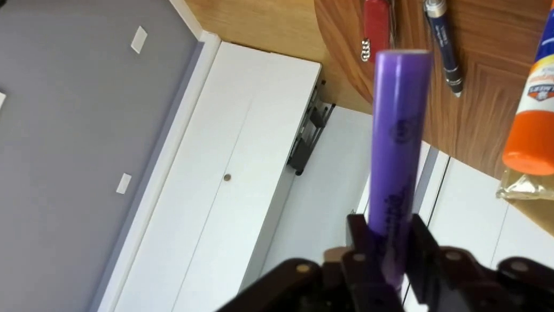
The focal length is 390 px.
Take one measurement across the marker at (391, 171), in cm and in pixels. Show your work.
True span ~ 1.6 cm
Endpoints: (370, 170), (416, 174)
Apparent span = sqrt((416 - 370)**2 + (174 - 170)**2) = 46 px
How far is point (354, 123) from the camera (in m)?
2.866
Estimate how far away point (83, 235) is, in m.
2.072
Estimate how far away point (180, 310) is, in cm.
226.6
